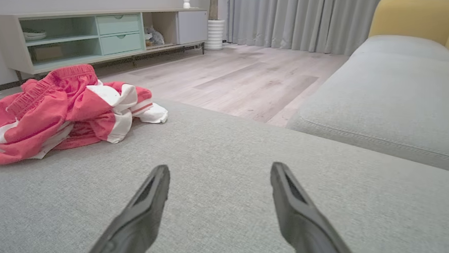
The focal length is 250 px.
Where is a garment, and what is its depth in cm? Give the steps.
Pixel: (49, 114)
Edges: (34, 79), (49, 151)
Apparent size = √((49 - 34)² + (151 - 79)²) = 74 px
Real size ≈ 10.7 cm
Depth = focal length · real size / apparent size = 250 · 10.7 / 74 = 36.1 cm
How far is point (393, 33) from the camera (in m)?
2.255
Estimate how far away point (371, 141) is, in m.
0.508
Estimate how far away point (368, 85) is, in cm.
71.9
